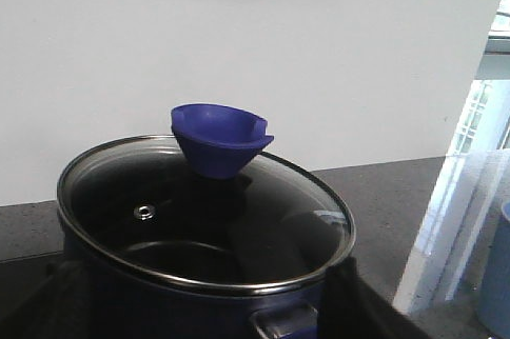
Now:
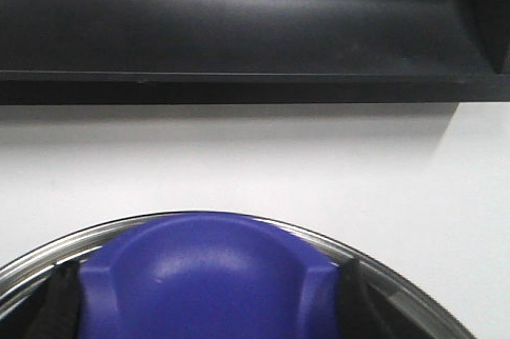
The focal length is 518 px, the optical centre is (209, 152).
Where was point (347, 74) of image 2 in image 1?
out of view
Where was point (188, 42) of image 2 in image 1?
out of view
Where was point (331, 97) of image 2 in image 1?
out of view
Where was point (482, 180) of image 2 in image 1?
[307, 14]
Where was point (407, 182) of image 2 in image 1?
[245, 9]
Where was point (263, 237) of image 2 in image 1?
moved
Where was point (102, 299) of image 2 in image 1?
moved
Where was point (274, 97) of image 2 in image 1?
out of view
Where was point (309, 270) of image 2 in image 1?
moved
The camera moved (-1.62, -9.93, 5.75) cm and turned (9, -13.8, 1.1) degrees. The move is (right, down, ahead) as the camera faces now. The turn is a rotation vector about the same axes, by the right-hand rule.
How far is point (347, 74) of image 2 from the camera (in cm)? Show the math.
Match in image 1: out of view, so can't triangulate
Estimated depth ~ 38.5 cm
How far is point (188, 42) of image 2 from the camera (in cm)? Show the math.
Match in image 1: out of view, so can't triangulate
Estimated depth ~ 36.4 cm
